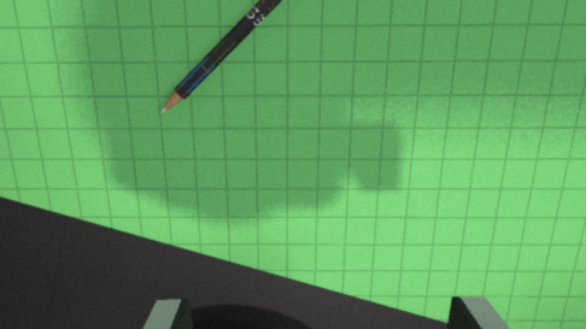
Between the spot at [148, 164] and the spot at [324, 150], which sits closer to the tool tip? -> spot at [324, 150]
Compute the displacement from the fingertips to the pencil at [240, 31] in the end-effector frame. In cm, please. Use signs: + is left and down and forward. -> [+3.1, -8.4, +9.4]
